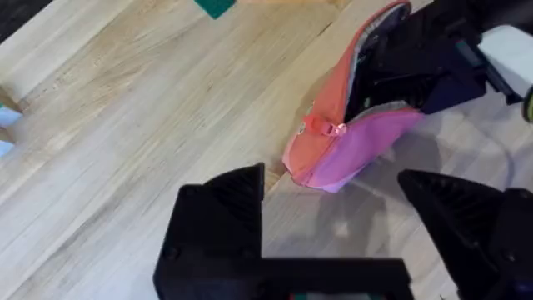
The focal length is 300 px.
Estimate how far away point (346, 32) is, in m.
0.412
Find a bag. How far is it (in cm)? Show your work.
Position in the image: (346, 134)
Edge pixels: (329, 77), (408, 128)
Apparent size = √((408 − 329)² + (128 − 77)²) = 94 px
True size ≈ 9.7 cm
Distance = focal length × true size / apparent size = 300 × 9.7 / 94 = 31.0 cm
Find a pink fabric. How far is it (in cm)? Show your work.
Position in the image: (372, 133)
Edge pixels: (310, 185), (399, 110)
Apparent size = √((399 − 310)² + (185 − 110)²) = 116 px
True size ≈ 11.8 cm
Distance = focal length × true size / apparent size = 300 × 11.8 / 116 = 30.5 cm
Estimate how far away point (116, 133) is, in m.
0.384
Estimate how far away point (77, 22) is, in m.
0.424
